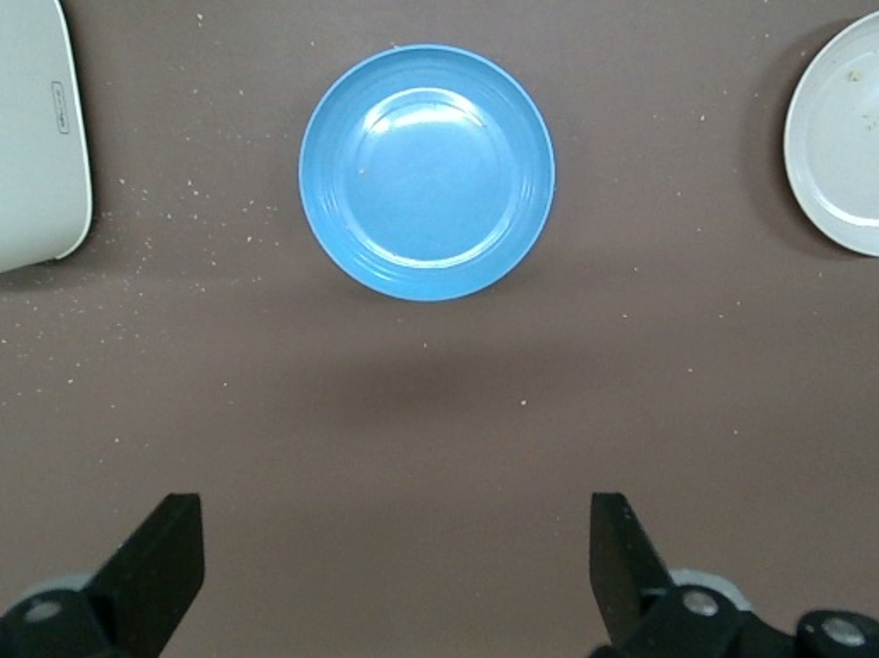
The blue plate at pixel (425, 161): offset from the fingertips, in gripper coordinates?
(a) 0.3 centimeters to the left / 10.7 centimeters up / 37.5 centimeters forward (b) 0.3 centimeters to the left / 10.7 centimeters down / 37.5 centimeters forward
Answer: (a)
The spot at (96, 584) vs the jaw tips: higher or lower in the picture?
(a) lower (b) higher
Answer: (a)
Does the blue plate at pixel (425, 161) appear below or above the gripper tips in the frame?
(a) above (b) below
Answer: (a)
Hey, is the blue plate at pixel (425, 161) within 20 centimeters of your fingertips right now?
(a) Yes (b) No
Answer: (b)
